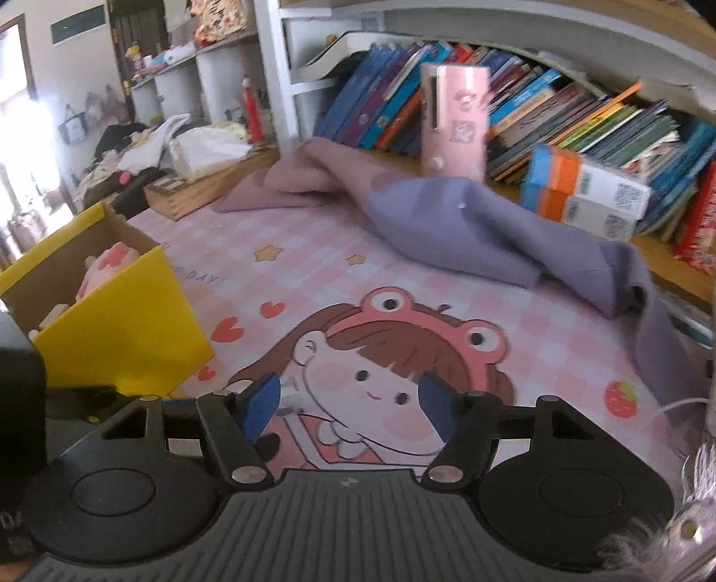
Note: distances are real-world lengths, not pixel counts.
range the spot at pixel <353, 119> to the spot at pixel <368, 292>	354 mm.
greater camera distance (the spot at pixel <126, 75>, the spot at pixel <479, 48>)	The spot at pixel <126, 75>.
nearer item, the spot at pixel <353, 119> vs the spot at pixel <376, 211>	The spot at pixel <376, 211>.
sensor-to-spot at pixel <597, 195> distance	270 mm.
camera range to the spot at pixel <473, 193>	309 mm.
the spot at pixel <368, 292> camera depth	322 mm.
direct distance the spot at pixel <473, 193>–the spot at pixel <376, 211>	104 mm.
